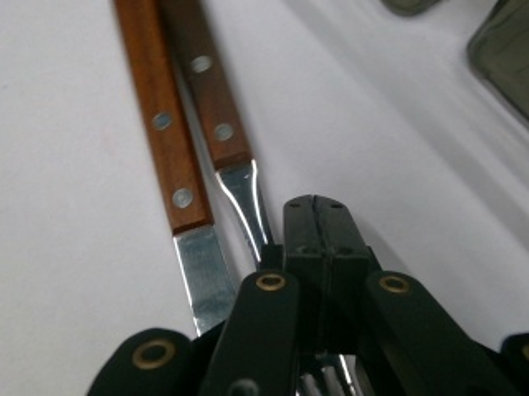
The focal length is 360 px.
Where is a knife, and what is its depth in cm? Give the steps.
Location: (202, 259)
Endpoints: (156, 168), (196, 157)
Apparent size = √((196 − 156)² + (168 − 157)²) = 41 px
Actual size ≈ 1.3 cm
Depth = focal length × actual size / apparent size = 360 × 1.3 / 41 = 11.4 cm
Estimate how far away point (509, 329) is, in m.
0.101
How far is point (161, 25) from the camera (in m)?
0.129
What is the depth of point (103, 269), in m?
0.111
